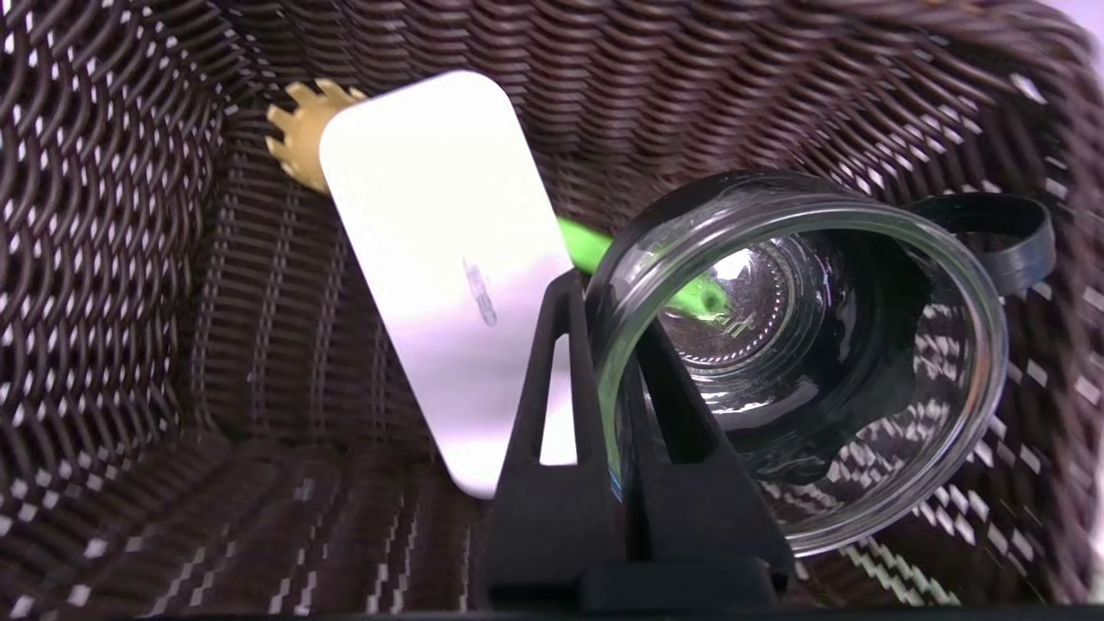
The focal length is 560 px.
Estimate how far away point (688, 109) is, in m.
0.193
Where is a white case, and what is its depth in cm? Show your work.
Pixel: (440, 267)
Opposite edges: (382, 317), (565, 244)
Apparent span = sqrt((565 - 382)^2 + (317 - 244)^2) = 197 px
Physical span ≈ 6.1 cm
Depth = focal length * physical span / apparent span = 560 * 6.1 / 197 = 17.3 cm
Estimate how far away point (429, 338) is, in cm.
16.8
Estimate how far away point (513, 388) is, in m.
0.171
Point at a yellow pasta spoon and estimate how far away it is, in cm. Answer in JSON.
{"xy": [297, 134], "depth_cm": 18.9}
